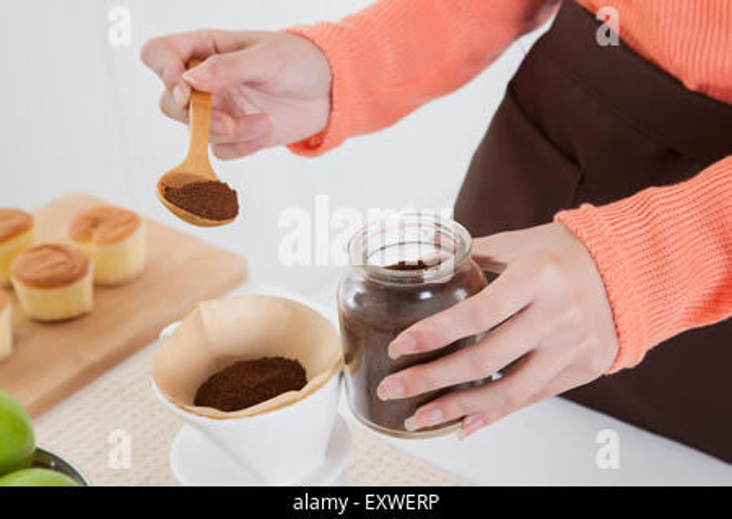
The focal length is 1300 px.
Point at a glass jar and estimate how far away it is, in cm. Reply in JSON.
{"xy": [397, 301], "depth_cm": 72.0}
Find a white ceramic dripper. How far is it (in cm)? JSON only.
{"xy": [270, 422], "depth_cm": 75.4}
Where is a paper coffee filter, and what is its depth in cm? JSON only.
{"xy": [244, 342], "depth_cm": 82.4}
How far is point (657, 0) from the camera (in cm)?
90.0
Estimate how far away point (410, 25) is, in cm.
101.2
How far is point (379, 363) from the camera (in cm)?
73.8
